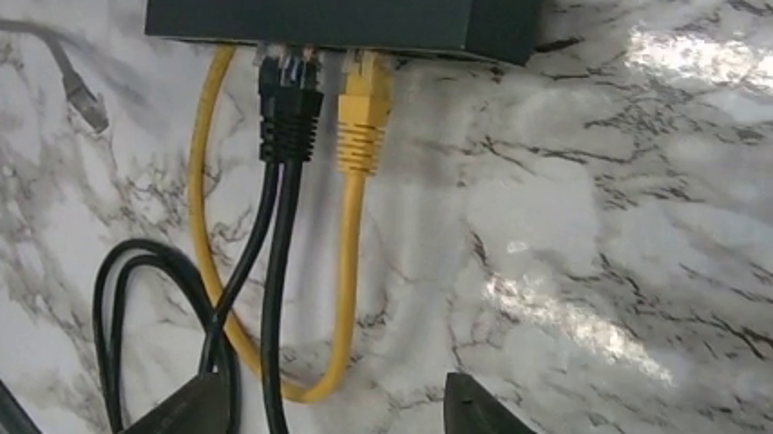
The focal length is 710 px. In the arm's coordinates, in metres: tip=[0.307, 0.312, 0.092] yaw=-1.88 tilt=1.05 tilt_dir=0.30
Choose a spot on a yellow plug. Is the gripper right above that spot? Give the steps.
Yellow plug: at (366, 98)
Where the gripper would land: (522, 349)
Gap right in the image ~ -0.028 m
Gap up in the image ~ 0.069 m
Image right, in the arm's axes = (cos(yaw), sin(yaw)) = (cos(-1.88), sin(-1.88)) = (-0.304, -0.953)
Image up, in the arm's axes = (-sin(yaw), cos(yaw)) = (0.953, -0.304)
Move = gap right * image right + gap up * image up = -0.028 * (-0.304, -0.953) + 0.069 * (0.953, -0.304) = (0.074, 0.006) m
New position = tip + move = (0.307, 0.312) + (0.074, 0.006) = (0.381, 0.318) m
Length of the move = sqrt(0.074**2 + 0.006**2) = 0.074 m
Lined up (within 0.02 m)? 0.074 >= 0.02, so no
